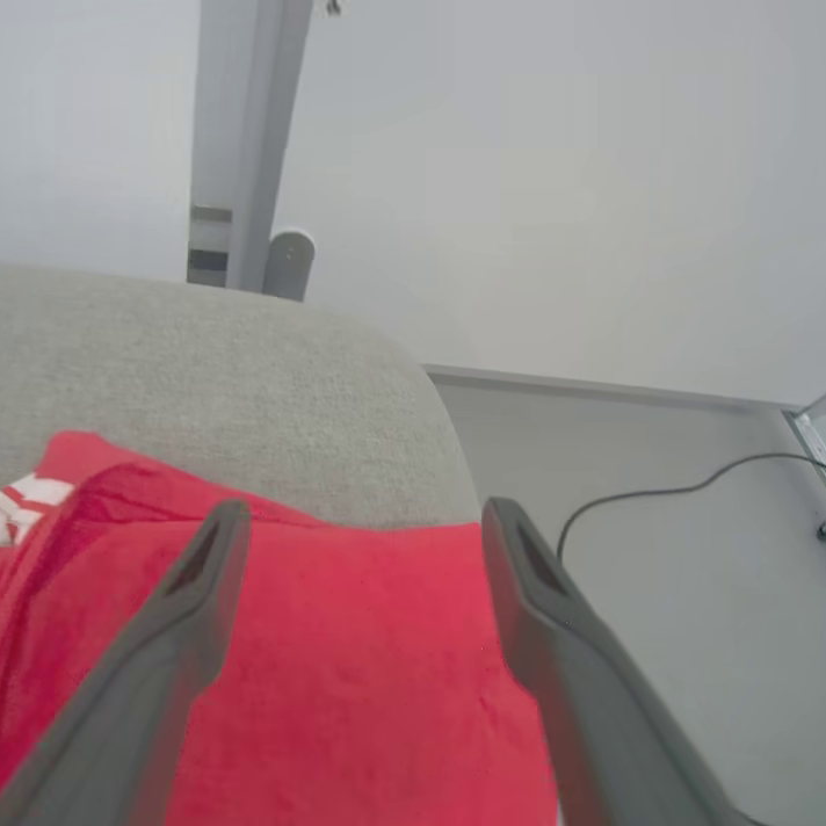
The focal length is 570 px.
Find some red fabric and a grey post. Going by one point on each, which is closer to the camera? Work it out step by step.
Red fabric: at (362, 685), depth ≈ 20.1 cm
Grey post: at (240, 139), depth ≈ 43.5 cm
Depths: 20.1 < 43.5
Closer to the camera: red fabric
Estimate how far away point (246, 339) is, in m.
0.349
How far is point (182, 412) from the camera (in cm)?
29.9
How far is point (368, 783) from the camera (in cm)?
18.7
